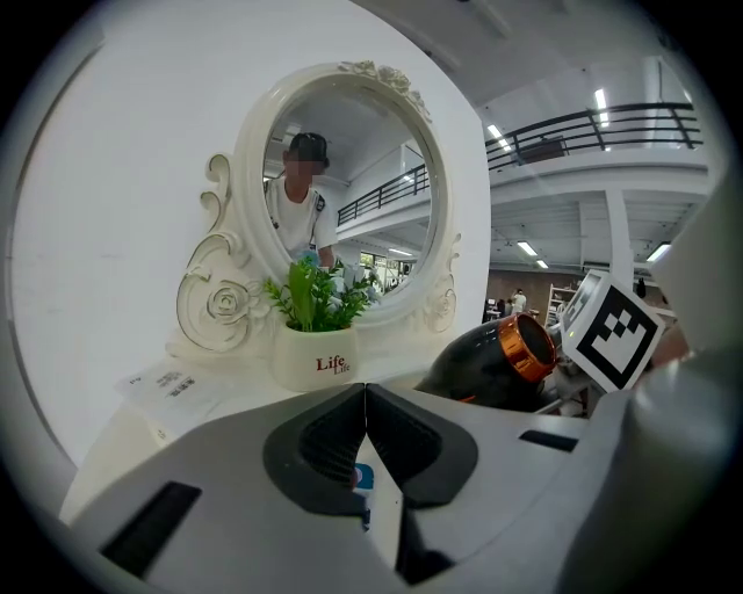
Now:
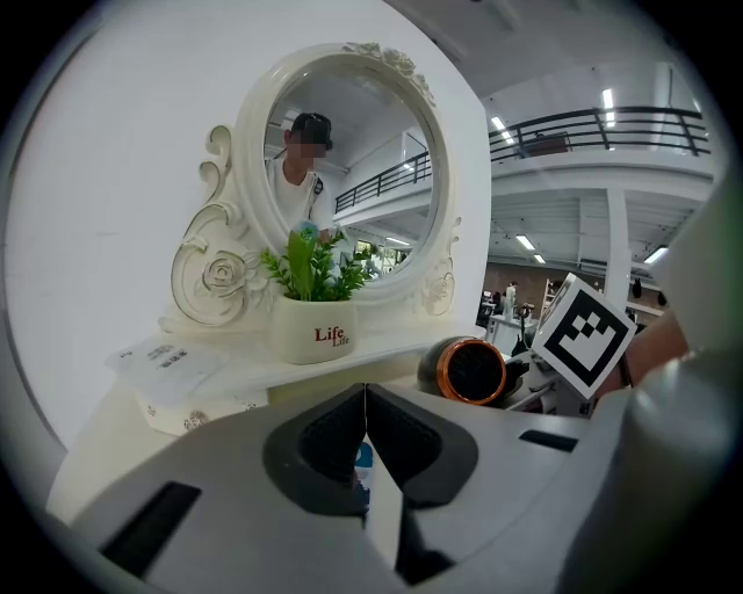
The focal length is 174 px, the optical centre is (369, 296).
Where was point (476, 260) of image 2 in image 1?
[477, 275]
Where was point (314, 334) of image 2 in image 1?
[315, 364]
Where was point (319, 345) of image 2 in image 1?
[321, 373]
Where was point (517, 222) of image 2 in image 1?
[517, 228]
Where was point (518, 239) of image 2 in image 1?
[519, 246]
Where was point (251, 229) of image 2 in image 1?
[253, 258]
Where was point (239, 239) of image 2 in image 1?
[242, 268]
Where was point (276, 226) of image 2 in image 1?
[277, 254]
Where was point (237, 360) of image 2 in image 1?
[242, 387]
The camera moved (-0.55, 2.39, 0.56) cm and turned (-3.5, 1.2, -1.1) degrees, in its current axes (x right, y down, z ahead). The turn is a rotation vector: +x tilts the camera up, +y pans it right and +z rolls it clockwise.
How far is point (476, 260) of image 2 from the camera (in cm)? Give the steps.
In image 1: (477, 275)
Lens distortion: too large to triangulate
Estimated depth ≈ 64.3 cm
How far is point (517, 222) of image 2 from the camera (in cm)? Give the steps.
In image 1: (517, 228)
Lens distortion: too large to triangulate
Estimated depth ≈ 316.5 cm
